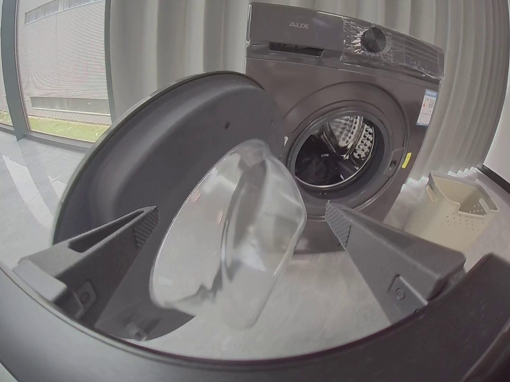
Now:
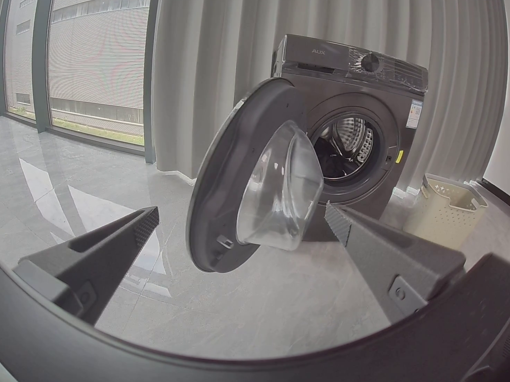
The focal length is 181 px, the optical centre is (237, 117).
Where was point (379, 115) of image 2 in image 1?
[384, 111]
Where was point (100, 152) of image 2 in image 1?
[75, 157]
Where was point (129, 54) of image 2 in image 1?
[93, 48]
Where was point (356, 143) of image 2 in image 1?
[352, 136]
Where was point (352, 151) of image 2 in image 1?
[347, 146]
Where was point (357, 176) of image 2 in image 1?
[355, 182]
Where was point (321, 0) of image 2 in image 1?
out of view
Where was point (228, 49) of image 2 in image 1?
[194, 32]
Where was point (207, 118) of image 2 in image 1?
hidden
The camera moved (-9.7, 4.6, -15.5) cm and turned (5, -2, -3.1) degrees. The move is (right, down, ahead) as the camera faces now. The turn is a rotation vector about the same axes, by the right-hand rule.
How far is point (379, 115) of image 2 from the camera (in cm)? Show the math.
Same point in image 1: (384, 111)
Lens distortion: too large to triangulate
Estimated depth ≈ 54.3 cm
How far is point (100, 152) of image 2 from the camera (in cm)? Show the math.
Same point in image 1: (75, 157)
Lens distortion: too large to triangulate
Estimated depth ≈ 123.9 cm
